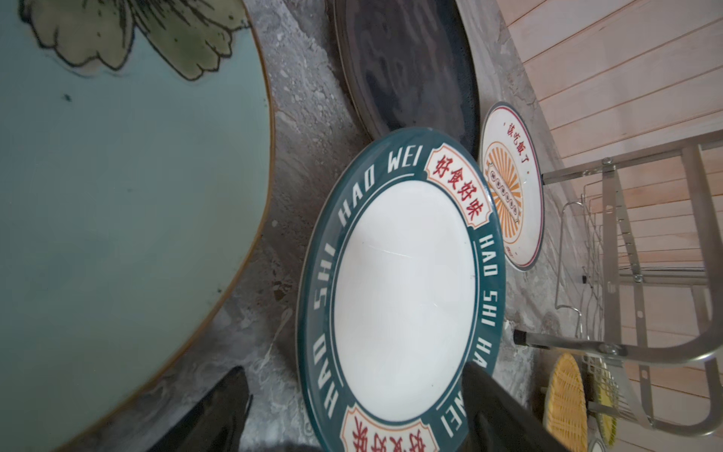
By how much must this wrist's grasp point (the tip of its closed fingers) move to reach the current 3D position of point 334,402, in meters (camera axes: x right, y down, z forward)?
(-0.009, 0.025, 0.028)

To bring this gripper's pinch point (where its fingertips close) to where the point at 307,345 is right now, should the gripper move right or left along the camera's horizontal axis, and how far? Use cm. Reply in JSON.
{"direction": "left", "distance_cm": 1.8}

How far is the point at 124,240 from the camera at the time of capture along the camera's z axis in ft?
0.290

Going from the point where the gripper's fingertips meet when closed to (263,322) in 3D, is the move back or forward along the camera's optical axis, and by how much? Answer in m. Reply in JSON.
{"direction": "forward", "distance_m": 0.027}

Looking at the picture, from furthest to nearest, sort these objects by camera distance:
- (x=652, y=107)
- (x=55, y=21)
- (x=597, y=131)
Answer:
(x=597, y=131) → (x=652, y=107) → (x=55, y=21)

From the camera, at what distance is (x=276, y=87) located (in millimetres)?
135

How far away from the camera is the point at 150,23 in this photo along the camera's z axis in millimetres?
97

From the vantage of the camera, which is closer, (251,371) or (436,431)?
(251,371)

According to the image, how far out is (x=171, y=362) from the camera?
0.083 metres

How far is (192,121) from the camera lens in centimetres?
10.2

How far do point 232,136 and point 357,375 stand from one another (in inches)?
5.13

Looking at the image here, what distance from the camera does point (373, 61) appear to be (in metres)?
0.167

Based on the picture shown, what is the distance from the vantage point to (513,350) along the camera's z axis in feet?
0.953

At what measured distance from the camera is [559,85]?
16.82 inches

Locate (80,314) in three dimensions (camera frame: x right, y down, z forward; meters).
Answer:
(-0.086, 0.024, 0.080)

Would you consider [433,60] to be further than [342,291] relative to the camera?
Yes

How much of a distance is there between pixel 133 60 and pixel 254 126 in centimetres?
4.6

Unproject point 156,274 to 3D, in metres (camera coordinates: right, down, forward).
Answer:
(-0.069, 0.013, 0.088)

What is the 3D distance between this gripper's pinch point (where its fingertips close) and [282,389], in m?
0.050

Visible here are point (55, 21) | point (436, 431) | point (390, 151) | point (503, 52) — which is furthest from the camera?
point (503, 52)

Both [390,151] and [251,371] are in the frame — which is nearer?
[251,371]

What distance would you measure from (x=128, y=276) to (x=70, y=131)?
0.165 feet

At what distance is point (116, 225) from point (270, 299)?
0.064 metres

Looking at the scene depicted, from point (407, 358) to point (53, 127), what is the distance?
0.653 ft

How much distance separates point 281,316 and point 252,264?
1.12 inches

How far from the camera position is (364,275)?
0.493 feet

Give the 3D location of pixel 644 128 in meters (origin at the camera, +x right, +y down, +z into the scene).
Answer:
(0.504, -0.170, 0.439)
